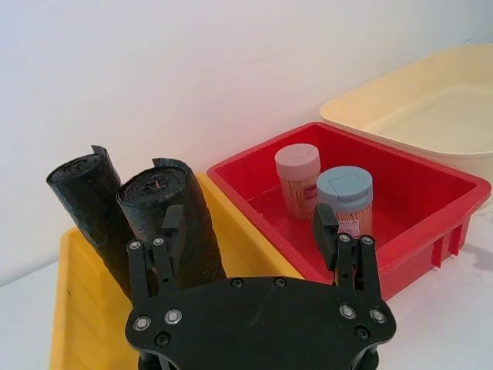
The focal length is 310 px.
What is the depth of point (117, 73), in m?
0.371
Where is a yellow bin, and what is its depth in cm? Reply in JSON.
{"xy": [73, 309], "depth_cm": 25.5}
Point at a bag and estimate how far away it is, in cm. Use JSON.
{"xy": [166, 189], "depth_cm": 17.8}
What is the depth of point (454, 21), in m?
0.611
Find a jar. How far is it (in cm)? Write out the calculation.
Location: (296, 181)
Edges: (297, 143), (297, 219)
Size in the image = 219 - 143 = 76 px
Physical size ≈ 9.0 cm
Distance from the camera = focal length · physical size / size in the image = 310 · 9.0 / 76 = 36.7 cm
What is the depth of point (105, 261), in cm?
27.3
